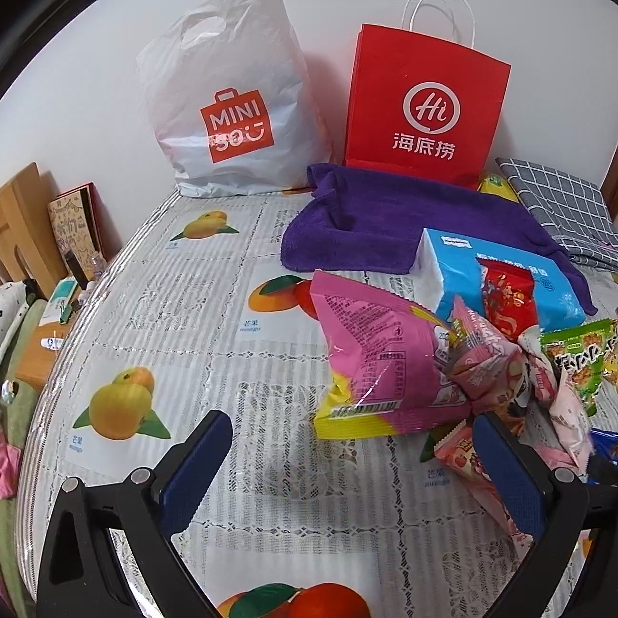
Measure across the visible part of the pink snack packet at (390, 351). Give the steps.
Physical span ≈ 8.5 cm
Endpoints: (388, 291), (393, 434)
Apparent span = √((393 − 388)² + (434 − 291)²) = 143 px
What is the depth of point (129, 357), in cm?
18.4
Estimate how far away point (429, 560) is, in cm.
12.4
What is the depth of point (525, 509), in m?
0.062
